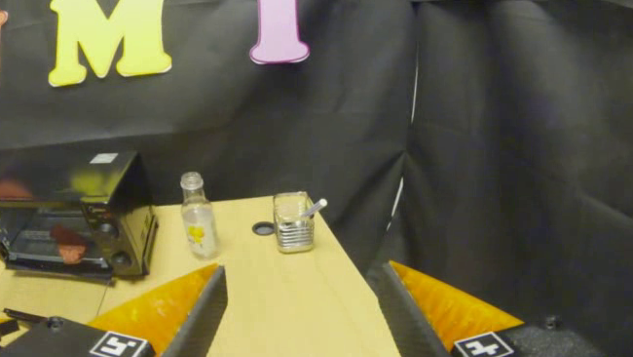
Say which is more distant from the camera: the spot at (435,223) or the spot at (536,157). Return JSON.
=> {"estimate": "spot at (435,223)"}
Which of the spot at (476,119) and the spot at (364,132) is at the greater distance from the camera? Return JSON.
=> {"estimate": "spot at (364,132)"}
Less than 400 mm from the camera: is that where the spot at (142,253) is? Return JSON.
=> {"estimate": false}
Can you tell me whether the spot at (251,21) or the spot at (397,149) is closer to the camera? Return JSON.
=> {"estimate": "spot at (251,21)"}
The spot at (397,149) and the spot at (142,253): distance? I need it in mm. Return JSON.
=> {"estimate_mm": 831}
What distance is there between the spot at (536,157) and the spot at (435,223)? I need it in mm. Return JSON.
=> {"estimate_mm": 421}
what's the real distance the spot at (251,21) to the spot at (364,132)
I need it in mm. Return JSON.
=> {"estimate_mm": 501}
